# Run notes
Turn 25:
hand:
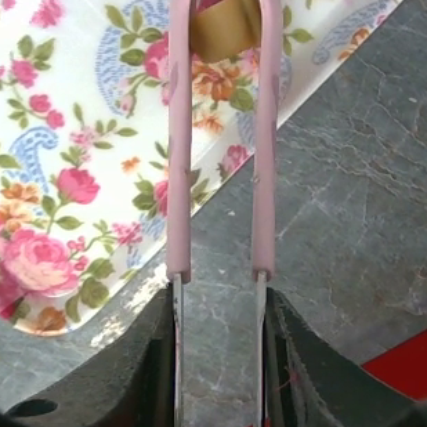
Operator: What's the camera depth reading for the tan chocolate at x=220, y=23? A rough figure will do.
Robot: Along the camera's viewing axis, the tan chocolate at x=220, y=23 is 15 cm out.
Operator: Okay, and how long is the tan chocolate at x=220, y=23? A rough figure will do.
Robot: The span of the tan chocolate at x=220, y=23 along its longest direction is 2 cm.
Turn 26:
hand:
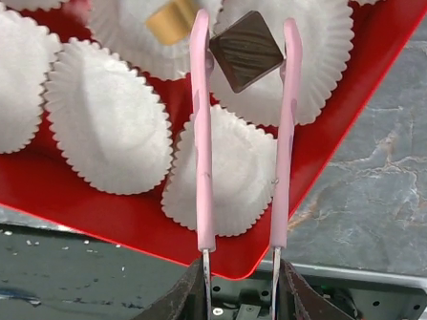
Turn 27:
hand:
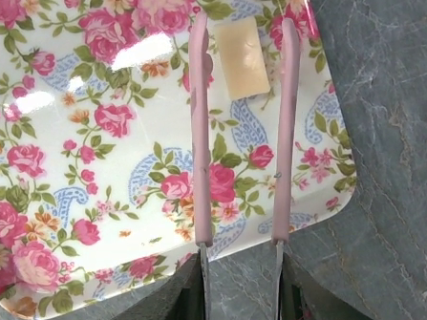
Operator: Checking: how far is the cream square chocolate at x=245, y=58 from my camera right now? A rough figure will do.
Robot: The cream square chocolate at x=245, y=58 has a depth from the camera of 19 cm.
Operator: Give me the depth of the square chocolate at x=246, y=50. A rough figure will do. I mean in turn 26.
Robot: The camera depth at the square chocolate at x=246, y=50 is 15 cm.
